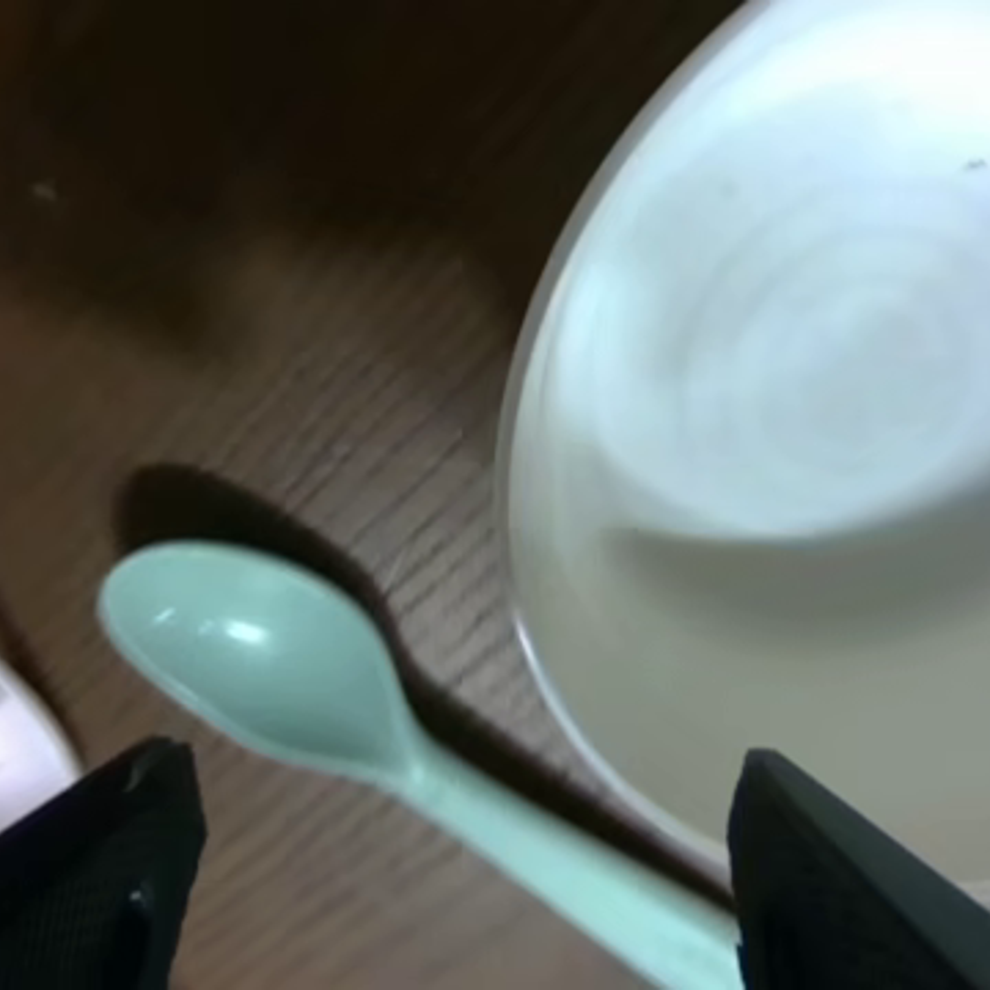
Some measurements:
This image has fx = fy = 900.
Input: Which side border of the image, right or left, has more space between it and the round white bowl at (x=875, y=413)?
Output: left
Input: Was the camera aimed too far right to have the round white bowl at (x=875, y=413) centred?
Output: no
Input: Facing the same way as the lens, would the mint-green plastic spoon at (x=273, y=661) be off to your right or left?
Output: left
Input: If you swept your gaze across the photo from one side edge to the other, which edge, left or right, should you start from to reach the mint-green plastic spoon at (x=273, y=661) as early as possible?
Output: left
